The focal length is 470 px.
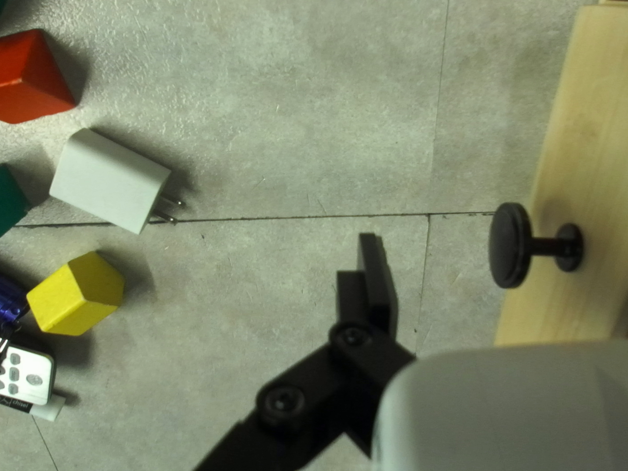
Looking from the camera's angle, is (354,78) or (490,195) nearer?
(354,78)

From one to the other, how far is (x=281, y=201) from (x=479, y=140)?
4.82 inches

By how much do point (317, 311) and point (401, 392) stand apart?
10.03 inches

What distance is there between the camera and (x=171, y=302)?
1.067ft

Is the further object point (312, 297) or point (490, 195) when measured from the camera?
point (312, 297)

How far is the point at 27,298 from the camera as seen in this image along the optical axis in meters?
0.29

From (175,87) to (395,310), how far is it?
0.20 meters

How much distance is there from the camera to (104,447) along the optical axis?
1.303 ft

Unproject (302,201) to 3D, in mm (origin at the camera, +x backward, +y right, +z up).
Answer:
(-289, -7, 21)

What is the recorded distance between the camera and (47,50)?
244 mm

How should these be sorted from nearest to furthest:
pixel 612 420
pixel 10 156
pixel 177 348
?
pixel 612 420 → pixel 10 156 → pixel 177 348

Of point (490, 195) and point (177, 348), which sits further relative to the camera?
point (177, 348)

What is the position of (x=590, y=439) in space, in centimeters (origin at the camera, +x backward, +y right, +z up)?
(-6.5, 3.9, -2.8)

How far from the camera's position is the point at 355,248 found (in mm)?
304

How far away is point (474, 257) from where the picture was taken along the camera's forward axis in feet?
1.01

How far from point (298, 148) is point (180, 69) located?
0.08 meters

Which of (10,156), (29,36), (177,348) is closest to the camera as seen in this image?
(29,36)

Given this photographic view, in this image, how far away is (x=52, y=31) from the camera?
0.796ft

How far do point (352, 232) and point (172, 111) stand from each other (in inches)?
5.08

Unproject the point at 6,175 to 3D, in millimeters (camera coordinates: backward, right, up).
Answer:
(-275, -179, 35)

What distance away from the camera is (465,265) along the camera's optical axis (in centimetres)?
31.1

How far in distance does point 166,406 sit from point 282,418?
0.32 metres

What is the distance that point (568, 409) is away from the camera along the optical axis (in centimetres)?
6.9
